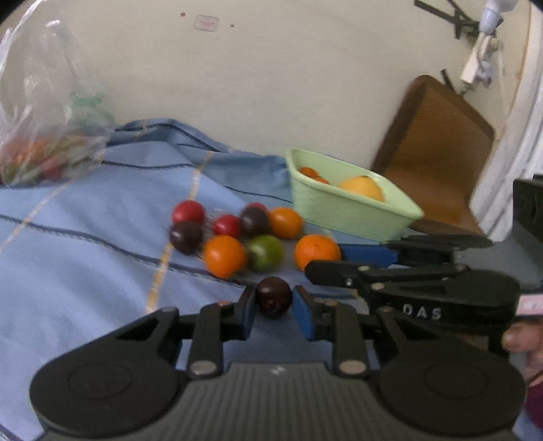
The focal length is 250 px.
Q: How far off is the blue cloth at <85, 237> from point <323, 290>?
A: Roughly 20.0 cm
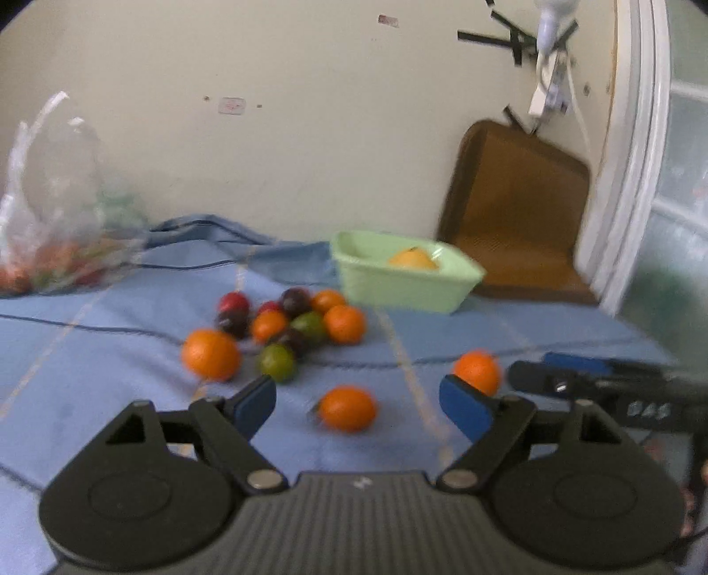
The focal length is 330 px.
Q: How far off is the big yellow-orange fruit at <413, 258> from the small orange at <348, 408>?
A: Roughly 21.1 cm
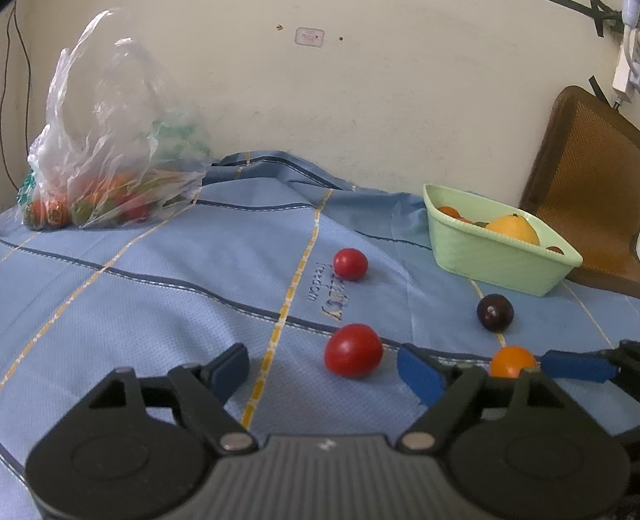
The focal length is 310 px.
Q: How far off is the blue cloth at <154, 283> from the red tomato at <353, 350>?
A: Roughly 15.0 cm
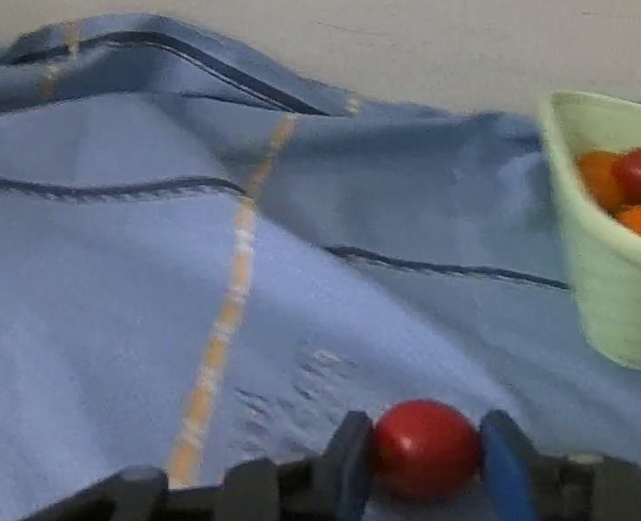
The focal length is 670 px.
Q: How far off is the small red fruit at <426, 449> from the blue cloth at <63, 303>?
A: Roughly 12.9 cm
